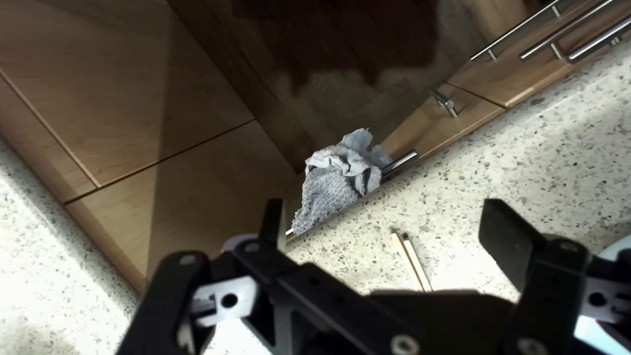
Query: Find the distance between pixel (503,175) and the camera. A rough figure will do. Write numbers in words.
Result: Twenty-nine centimetres.
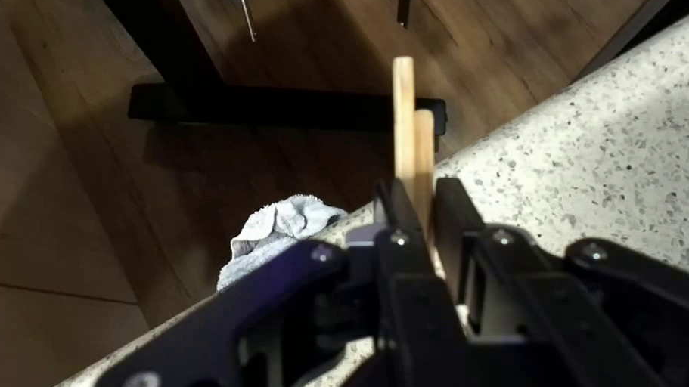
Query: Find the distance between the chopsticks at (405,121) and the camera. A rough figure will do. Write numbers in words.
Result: Seventeen centimetres.
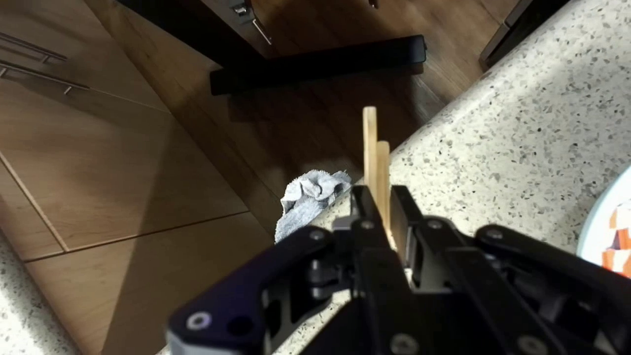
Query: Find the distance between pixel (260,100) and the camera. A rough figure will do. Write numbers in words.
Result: One hundred twenty-one centimetres.
